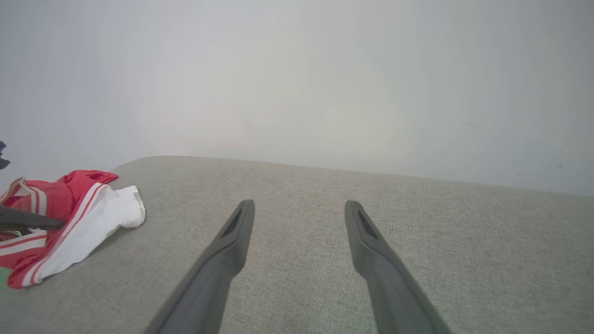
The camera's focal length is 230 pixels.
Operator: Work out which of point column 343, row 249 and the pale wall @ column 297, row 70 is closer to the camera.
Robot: point column 343, row 249
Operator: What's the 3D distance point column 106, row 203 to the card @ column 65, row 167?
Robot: card not visible
